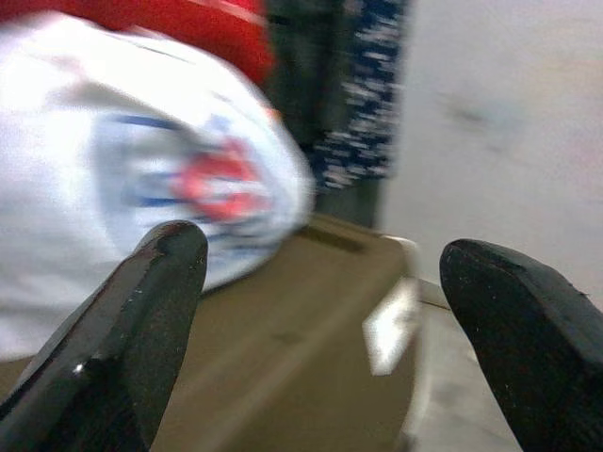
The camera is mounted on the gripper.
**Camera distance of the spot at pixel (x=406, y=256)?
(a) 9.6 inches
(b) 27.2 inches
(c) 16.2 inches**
c

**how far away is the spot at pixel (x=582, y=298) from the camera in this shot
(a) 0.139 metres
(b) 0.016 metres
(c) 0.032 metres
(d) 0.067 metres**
d

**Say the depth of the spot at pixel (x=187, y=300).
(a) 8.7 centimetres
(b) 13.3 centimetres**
a

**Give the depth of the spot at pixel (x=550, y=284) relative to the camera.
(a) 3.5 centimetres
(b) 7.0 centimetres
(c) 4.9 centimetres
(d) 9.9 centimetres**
b

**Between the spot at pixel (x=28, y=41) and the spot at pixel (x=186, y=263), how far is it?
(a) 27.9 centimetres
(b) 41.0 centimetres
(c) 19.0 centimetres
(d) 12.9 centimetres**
a

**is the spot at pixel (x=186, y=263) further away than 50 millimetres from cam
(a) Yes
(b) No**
a

